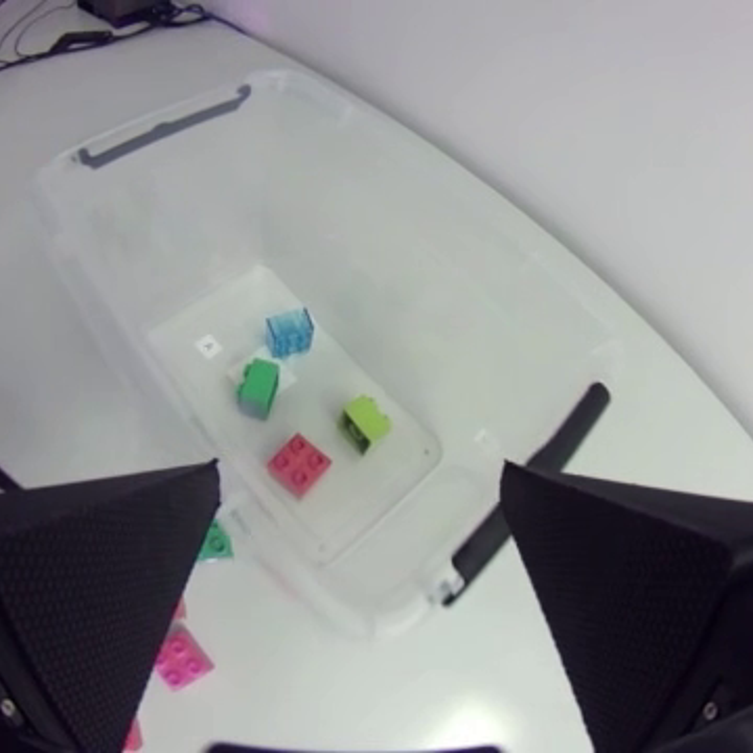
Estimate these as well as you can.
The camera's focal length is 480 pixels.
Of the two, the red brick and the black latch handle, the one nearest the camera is the black latch handle.
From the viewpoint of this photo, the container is 28.3 centimeters away.
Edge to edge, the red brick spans 3.3 centimeters.
